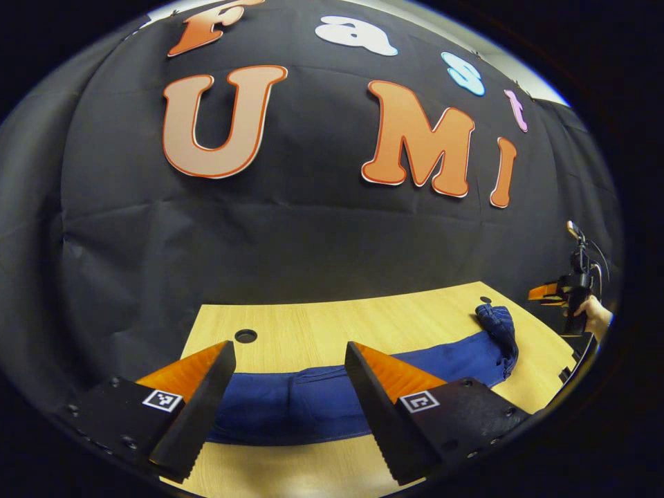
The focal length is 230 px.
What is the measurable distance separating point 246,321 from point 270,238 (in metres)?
0.150

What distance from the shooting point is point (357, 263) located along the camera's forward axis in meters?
0.343

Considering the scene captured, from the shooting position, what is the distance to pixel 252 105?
187mm

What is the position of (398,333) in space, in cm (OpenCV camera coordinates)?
(10.7, 14.4, 30.7)

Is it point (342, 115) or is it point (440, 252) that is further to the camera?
point (440, 252)

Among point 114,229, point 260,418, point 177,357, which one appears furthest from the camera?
point 177,357

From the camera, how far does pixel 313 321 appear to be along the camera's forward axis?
1.066ft

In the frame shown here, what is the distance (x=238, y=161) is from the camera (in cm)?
22.2

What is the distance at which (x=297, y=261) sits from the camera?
32.0 cm

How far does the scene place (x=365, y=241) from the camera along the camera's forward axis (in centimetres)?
32.2

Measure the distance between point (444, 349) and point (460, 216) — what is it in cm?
24.0

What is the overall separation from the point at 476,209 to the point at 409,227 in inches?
6.07

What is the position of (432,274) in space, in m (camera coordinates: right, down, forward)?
(0.200, 0.055, 0.402)

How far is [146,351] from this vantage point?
0.821 ft

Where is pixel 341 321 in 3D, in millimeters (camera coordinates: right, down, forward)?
(18, 128, 329)

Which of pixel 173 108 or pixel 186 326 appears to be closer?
pixel 173 108

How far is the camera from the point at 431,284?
420 millimetres

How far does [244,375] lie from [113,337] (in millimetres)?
272

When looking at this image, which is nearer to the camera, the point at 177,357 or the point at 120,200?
the point at 120,200

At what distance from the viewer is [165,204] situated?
0.232 meters

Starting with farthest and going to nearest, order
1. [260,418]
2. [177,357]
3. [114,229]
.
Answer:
1. [177,357]
2. [114,229]
3. [260,418]

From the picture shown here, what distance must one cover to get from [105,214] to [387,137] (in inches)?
15.77

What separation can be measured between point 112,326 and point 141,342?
6.4 centimetres
